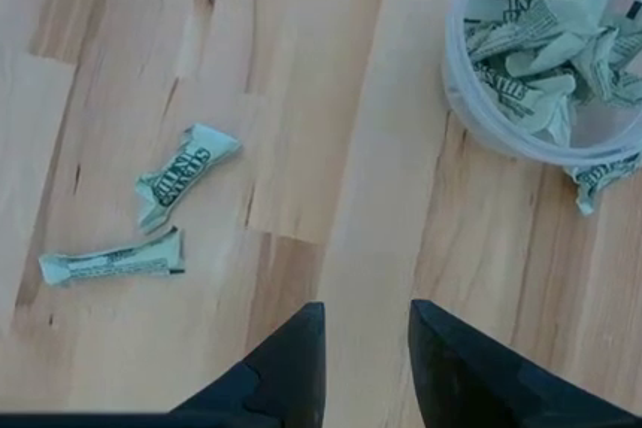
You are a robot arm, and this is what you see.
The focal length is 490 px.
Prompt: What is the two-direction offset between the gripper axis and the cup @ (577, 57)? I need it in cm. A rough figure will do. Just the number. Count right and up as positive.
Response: [9, 6]

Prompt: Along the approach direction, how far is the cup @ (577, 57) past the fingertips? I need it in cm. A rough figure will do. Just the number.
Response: 11

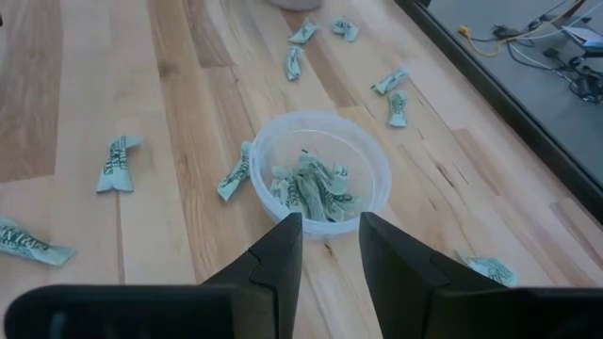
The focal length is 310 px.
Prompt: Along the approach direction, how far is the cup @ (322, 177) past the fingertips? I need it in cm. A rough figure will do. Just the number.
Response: 14

